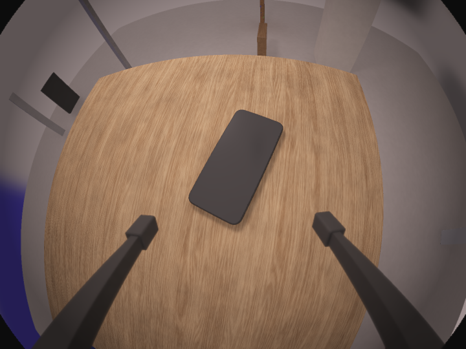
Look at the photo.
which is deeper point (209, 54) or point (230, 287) point (209, 54)
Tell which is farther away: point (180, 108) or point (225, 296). point (180, 108)
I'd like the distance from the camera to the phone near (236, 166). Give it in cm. approx. 21.6 centimetres
